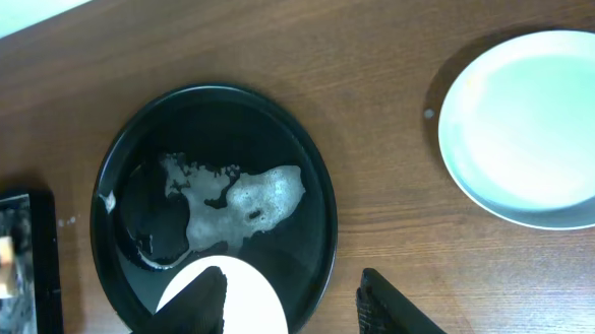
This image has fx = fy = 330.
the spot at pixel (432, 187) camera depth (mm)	359
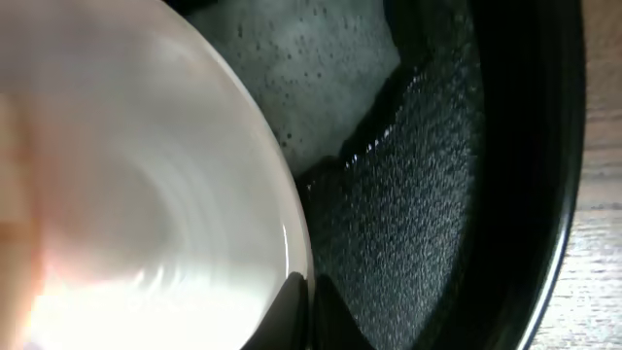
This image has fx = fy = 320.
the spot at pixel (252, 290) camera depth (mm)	112
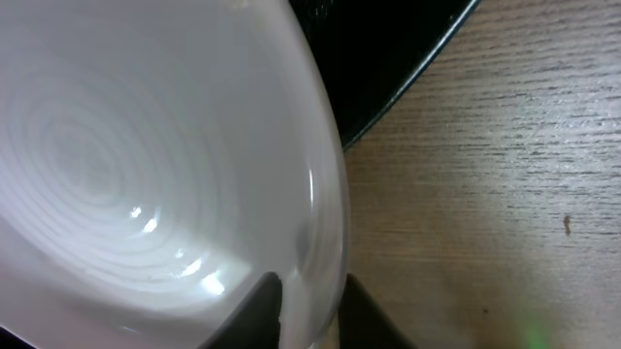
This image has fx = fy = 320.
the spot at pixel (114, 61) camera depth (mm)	91
